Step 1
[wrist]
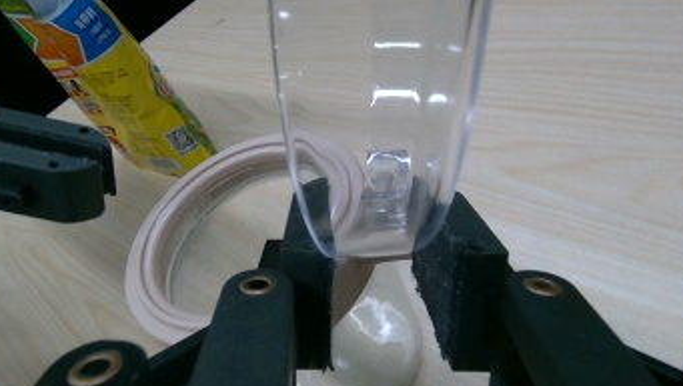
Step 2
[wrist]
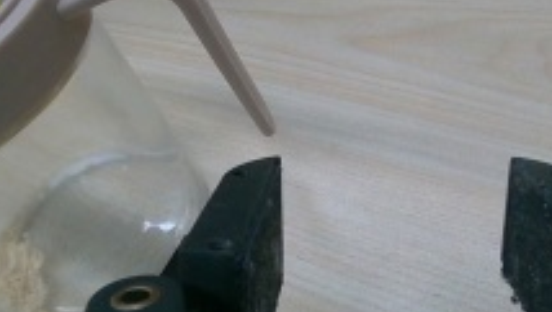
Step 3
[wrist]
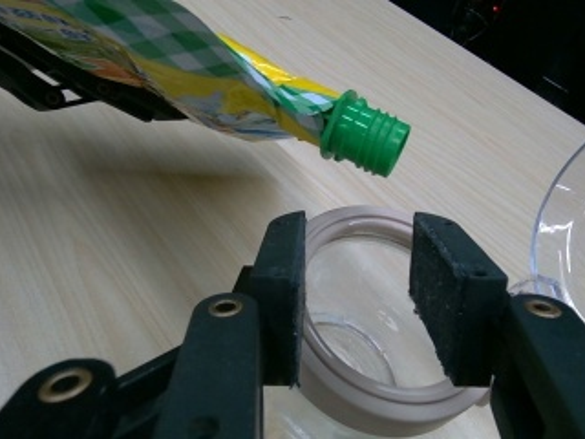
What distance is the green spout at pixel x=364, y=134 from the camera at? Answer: about 0.105m
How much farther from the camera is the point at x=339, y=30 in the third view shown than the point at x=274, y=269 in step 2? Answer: 0.390m
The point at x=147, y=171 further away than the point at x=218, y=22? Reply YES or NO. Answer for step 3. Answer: NO
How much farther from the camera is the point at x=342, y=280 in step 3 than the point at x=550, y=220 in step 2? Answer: 0.164m
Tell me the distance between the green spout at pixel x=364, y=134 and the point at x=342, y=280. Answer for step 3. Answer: about 0.151m
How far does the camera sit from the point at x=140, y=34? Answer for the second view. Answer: about 0.283m
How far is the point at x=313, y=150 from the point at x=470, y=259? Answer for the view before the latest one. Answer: about 0.070m
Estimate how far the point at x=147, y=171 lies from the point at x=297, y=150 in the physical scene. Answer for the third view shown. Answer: about 0.111m
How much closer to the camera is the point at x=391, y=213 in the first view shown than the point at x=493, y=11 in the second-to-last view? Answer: 0.143m
